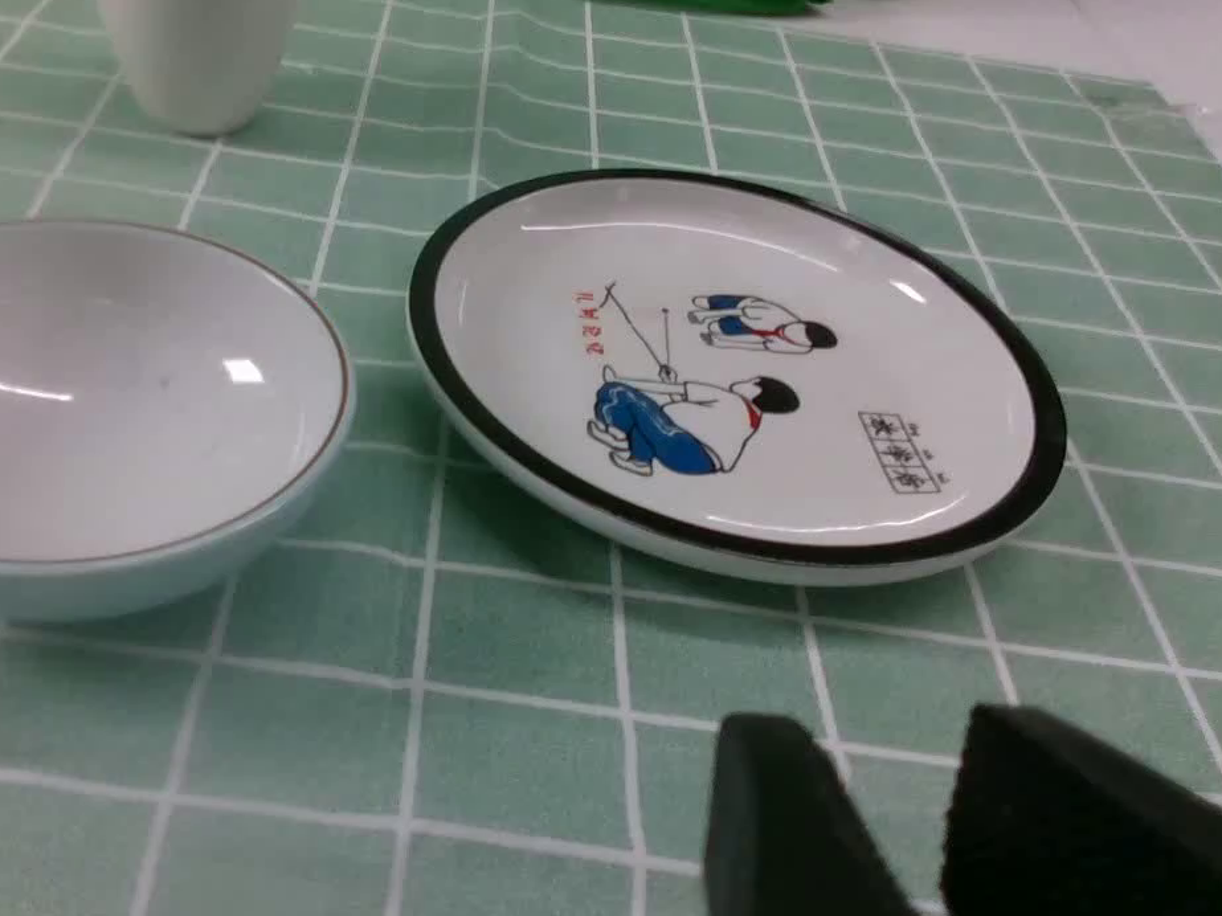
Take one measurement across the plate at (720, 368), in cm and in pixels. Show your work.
True size ≈ 18.0 cm
Edge pixels: (412, 281), (1058, 475)
Size in the image = √((1058 − 412)² + (475 − 281)²) = 675 px
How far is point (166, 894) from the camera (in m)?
0.228
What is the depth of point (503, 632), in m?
0.282
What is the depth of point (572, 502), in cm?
29.1
